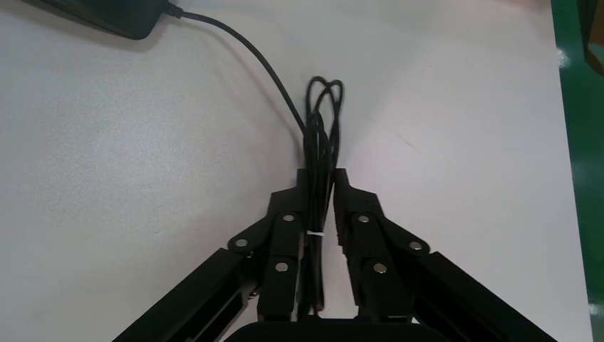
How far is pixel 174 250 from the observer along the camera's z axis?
175 millimetres

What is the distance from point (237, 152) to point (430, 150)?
0.458 ft

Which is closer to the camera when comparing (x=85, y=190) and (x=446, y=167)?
(x=85, y=190)

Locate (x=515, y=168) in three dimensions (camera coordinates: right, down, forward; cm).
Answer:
(16.9, -0.5, 24.7)

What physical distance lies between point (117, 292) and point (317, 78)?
0.577ft

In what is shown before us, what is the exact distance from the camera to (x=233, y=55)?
0.198 meters

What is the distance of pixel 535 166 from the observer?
0.829ft

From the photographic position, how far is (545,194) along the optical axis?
253mm

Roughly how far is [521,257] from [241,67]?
0.822 feet

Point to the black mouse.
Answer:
[107,16]

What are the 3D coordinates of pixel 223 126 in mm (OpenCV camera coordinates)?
(-50, -30, 191)

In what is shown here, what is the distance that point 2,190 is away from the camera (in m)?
0.159

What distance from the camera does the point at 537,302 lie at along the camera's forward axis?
9.39 inches

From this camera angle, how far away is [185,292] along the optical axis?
0.254 feet

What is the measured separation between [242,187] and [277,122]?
4.7 centimetres

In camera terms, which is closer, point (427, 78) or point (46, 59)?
point (46, 59)

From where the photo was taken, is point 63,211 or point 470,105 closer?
point 63,211

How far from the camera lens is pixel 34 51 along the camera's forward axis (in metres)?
0.171
